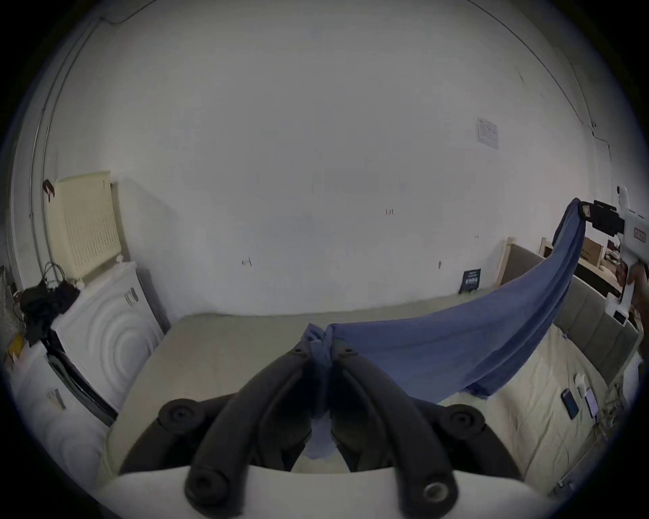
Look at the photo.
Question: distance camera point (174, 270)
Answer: 77.8cm

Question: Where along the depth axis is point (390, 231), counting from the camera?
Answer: 82.3cm

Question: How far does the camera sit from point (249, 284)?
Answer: 84.5cm

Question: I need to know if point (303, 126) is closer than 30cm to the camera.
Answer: No

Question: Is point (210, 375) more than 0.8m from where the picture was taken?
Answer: No

